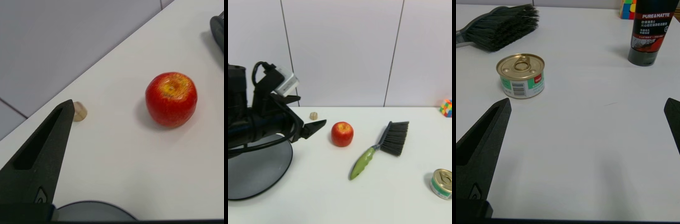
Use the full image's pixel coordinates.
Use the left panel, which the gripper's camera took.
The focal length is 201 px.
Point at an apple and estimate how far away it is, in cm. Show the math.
Location: (171, 98)
Edge pixels: (171, 72), (171, 128)
Span in pixels = 128 - 72 = 56 px
Actual span: about 8.5 cm
Depth = focal length * actual span / span in pixels = 201 * 8.5 / 56 = 30.5 cm
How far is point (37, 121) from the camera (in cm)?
41.4
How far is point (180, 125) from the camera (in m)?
0.325
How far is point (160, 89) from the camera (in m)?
0.285
